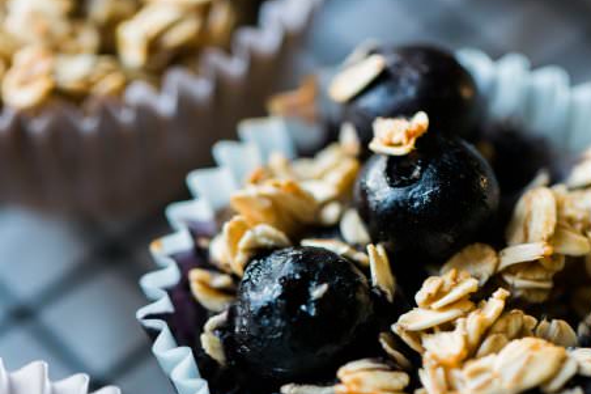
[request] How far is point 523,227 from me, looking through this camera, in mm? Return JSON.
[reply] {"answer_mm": 214}
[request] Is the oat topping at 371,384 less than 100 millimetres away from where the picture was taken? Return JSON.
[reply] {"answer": false}
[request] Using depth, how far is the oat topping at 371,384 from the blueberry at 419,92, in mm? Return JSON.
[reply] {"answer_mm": 41}
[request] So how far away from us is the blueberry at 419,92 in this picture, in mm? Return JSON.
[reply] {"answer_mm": 219}
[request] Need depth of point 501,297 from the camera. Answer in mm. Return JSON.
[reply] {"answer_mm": 204}
